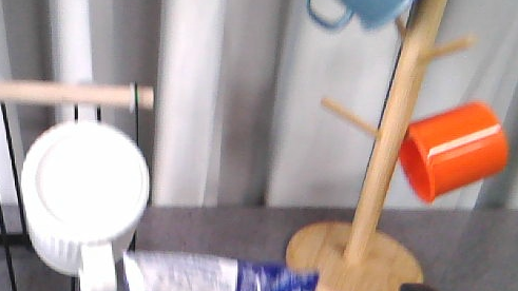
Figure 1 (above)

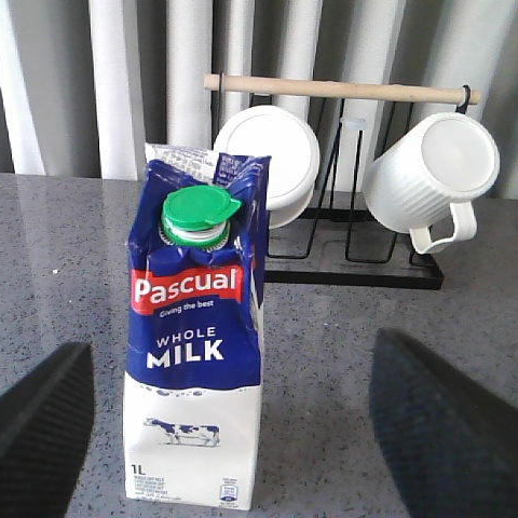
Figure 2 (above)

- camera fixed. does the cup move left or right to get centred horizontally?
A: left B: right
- A: left
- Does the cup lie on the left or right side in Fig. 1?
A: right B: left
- B: left
